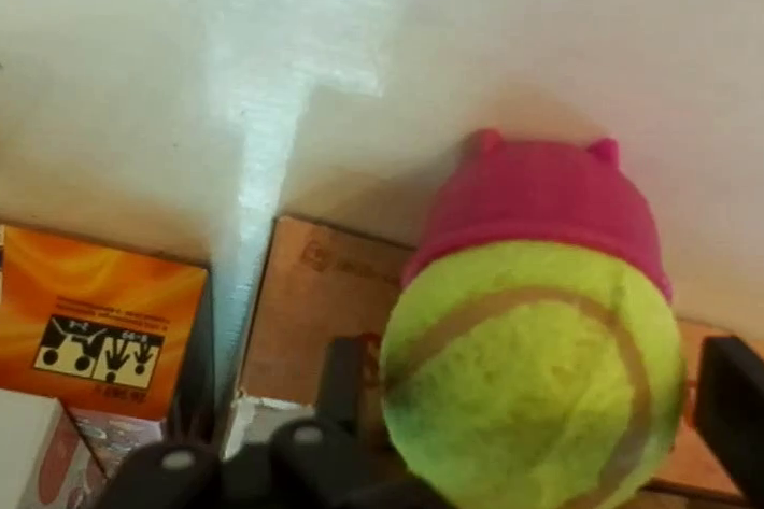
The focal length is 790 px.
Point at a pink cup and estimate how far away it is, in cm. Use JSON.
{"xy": [549, 193], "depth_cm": 16.7}
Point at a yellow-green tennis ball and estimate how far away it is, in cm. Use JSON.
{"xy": [531, 389], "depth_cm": 15.2}
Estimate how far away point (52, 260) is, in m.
0.241
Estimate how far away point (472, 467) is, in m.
0.158
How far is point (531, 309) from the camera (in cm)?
15.4
